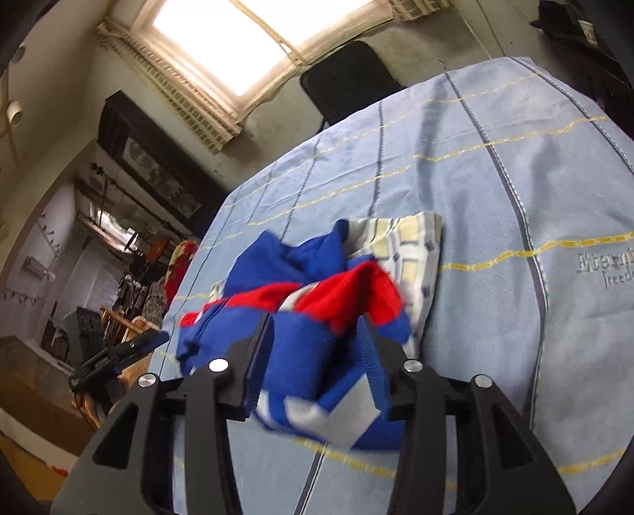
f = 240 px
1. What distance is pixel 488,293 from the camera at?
It's about 5.6 inches away.
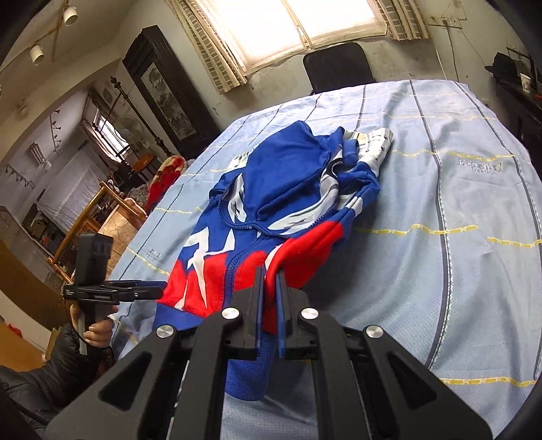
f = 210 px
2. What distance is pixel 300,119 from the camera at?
It's about 22.0 inches away.
